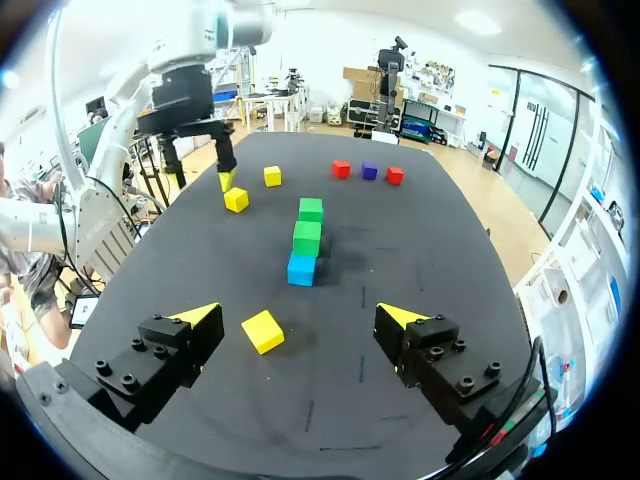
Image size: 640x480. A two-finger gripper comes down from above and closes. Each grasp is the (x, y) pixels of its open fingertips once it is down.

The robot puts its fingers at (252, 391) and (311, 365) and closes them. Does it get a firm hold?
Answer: No

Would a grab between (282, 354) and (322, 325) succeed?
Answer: No

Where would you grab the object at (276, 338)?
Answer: [[244, 348], [285, 323]]

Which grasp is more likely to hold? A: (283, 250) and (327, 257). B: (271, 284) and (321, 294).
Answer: A

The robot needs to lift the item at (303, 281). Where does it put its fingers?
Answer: [[283, 250], [327, 258]]

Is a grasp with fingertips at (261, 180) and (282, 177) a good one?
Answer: Yes

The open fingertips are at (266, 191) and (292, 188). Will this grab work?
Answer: No

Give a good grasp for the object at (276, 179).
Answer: [[260, 181], [284, 178]]

